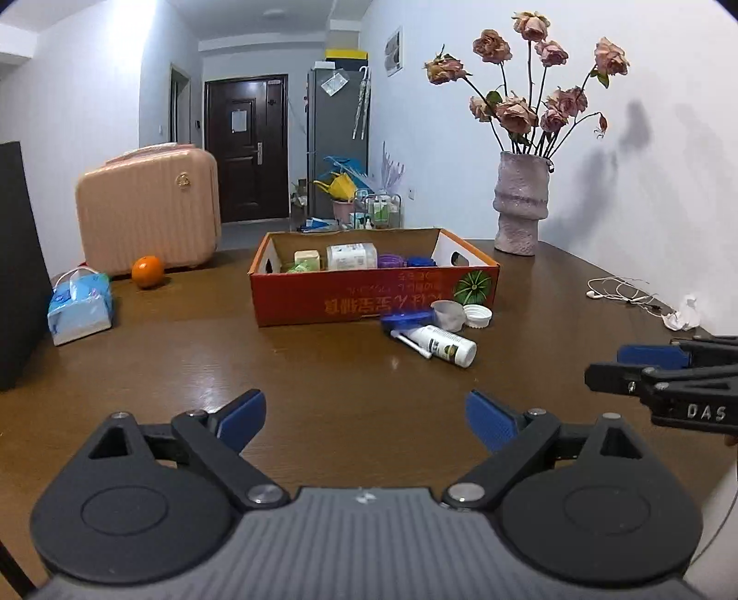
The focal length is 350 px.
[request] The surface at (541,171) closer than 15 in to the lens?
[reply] no
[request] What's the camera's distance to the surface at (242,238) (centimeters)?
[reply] Looks like 376.9 cm.
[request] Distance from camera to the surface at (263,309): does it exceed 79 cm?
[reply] no
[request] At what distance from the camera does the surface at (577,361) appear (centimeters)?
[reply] About 36.2 cm.
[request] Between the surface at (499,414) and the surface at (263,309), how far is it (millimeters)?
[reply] About 354 mm apart.
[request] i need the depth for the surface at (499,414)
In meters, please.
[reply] 0.107 m or so.
